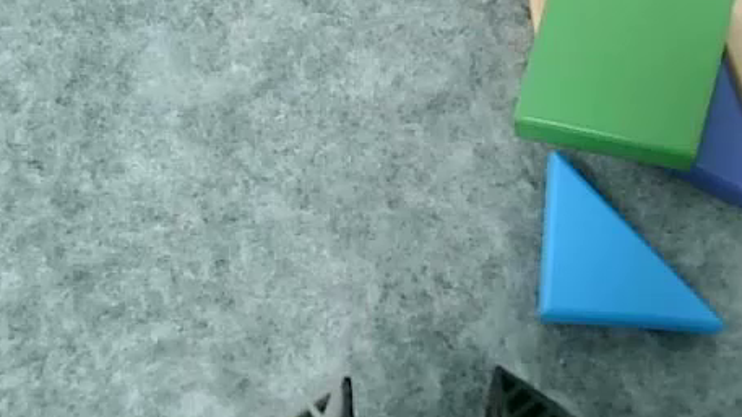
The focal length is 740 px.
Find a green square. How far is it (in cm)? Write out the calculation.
Location: (627, 51)
Edges: (533, 46), (714, 81)
Apparent span = √((714 - 533)² + (81 - 46)²) = 184 px
Physical span ≈ 3.3 cm
Depth = focal length × physical span / apparent span = 740 × 3.3 / 184 = 13.3 cm
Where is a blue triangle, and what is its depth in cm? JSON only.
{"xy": [604, 278], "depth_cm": 13.5}
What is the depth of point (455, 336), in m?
0.151
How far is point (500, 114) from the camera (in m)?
0.156
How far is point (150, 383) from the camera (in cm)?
15.7
